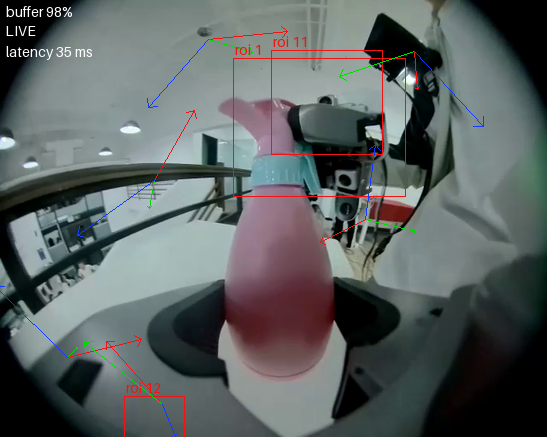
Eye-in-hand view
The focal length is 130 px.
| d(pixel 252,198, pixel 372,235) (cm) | 271.8 |
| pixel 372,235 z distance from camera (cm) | 206.0 |
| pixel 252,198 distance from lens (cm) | 6.8 |
